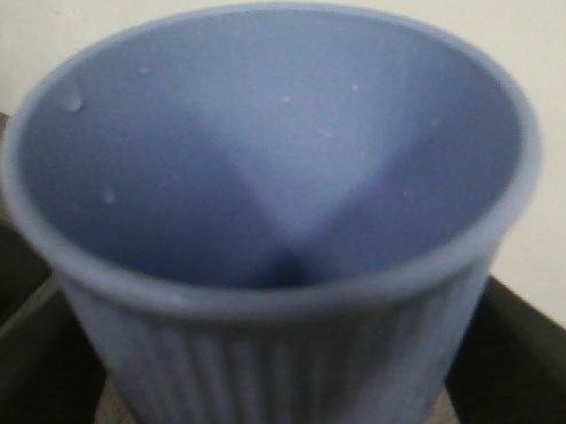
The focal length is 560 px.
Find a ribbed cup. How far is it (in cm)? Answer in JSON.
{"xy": [275, 233], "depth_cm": 14.6}
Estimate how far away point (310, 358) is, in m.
0.065
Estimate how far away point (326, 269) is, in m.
0.146
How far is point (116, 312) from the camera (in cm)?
6.7
